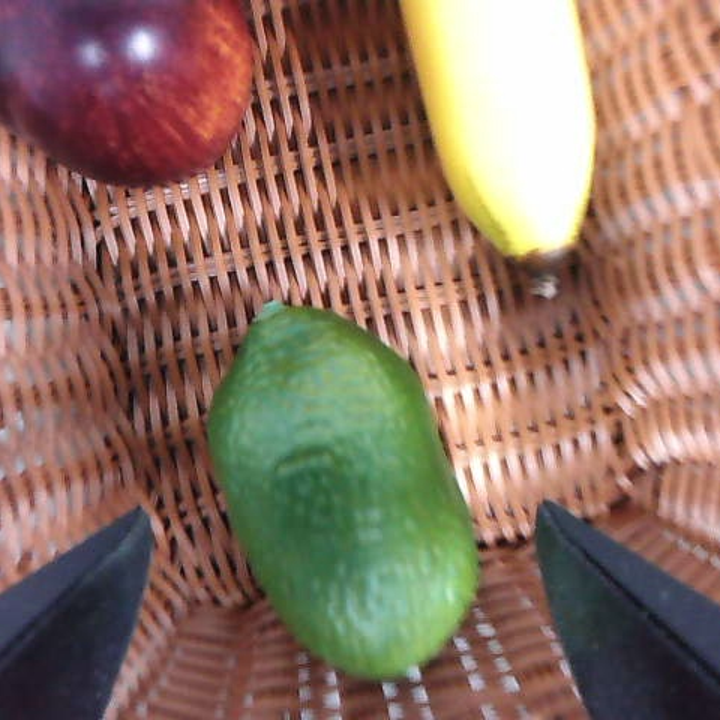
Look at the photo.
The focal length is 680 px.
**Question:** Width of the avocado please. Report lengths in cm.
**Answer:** ~5.1 centimeters.

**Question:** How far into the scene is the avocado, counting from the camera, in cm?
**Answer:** ~13.9 centimeters.

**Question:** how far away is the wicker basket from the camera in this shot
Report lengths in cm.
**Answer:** ~16.3 centimeters.

